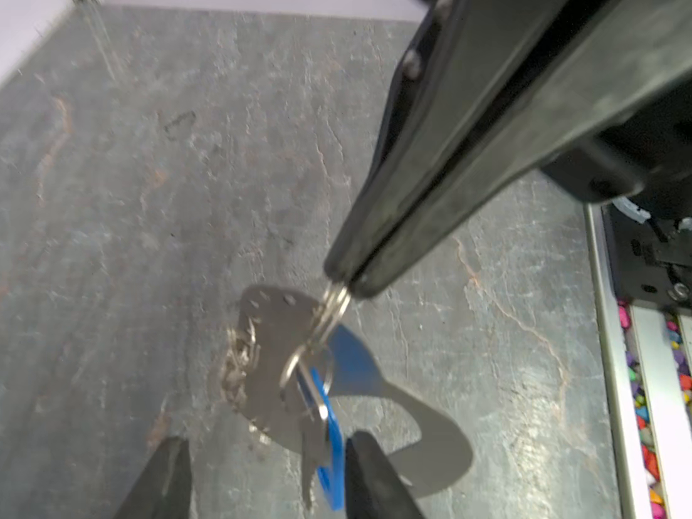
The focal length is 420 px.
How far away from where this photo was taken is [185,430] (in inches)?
11.92

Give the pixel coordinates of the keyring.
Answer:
[328, 324]

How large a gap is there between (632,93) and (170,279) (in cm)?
34.8

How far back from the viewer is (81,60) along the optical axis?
0.517 meters

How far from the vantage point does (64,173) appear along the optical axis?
1.362ft

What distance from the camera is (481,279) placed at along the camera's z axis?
0.378 m

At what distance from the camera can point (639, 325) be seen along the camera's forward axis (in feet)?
1.216

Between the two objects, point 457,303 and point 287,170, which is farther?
point 287,170

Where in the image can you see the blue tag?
(335, 473)

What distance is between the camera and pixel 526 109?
0.271 feet

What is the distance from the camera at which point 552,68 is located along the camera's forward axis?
8.2cm

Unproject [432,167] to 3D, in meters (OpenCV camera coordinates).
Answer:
(0.016, -0.017, 0.084)

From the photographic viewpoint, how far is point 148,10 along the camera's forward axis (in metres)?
0.578

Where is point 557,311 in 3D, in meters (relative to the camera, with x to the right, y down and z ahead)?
(0.155, 0.034, 0.368)

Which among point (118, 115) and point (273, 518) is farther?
point (118, 115)

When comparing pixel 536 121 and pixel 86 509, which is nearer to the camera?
pixel 536 121

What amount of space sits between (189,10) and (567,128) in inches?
25.66

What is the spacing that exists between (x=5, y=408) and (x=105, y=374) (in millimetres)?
81

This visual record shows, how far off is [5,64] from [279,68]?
409mm
